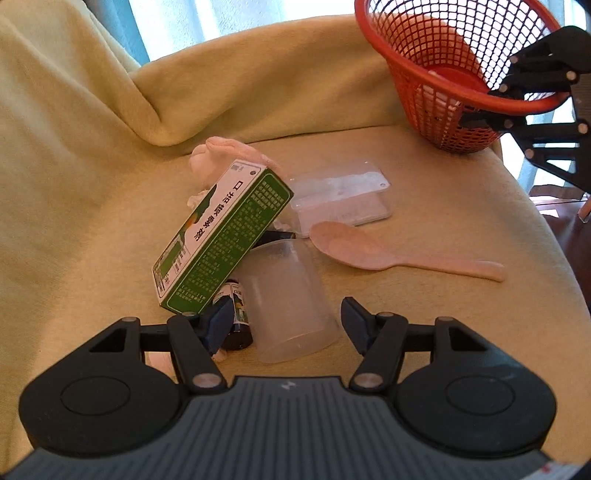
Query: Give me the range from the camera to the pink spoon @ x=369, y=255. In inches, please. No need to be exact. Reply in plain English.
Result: Relative to the camera, the pink spoon @ x=369, y=255 sits at a depth of 7 inches.
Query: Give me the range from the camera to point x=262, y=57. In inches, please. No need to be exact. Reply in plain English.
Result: Relative to the camera, point x=262, y=57 sits at a depth of 12 inches.
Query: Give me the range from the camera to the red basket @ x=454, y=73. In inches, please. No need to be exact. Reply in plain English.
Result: Relative to the camera, the red basket @ x=454, y=73 sits at a depth of 11 inches.
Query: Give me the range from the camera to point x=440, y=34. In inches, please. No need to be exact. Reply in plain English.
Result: Relative to the camera, point x=440, y=34 sits at a depth of 10 inches.
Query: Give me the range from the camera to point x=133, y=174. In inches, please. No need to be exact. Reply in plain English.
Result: Relative to the camera, point x=133, y=174 sits at a depth of 15 inches.
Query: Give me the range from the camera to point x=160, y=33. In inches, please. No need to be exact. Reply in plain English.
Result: Relative to the camera, point x=160, y=33 sits at a depth of 15 inches.
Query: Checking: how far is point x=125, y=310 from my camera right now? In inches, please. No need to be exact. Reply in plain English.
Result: From the viewpoint of this photo, point x=125, y=310 is 8 inches away.
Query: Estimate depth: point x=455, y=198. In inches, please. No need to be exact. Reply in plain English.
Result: From the viewpoint of this photo, point x=455, y=198 is 9 inches away.
